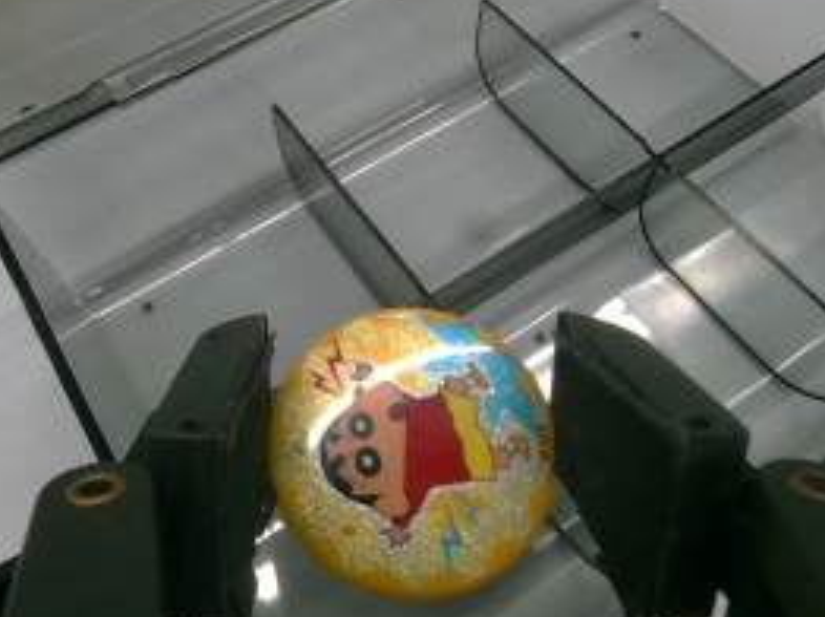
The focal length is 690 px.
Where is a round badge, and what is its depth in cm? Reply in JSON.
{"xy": [410, 426], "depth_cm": 8.7}
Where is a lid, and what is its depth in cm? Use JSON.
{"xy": [58, 29], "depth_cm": 20.1}
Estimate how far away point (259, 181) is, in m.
0.169
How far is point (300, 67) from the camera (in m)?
0.153
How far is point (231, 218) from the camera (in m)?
0.167
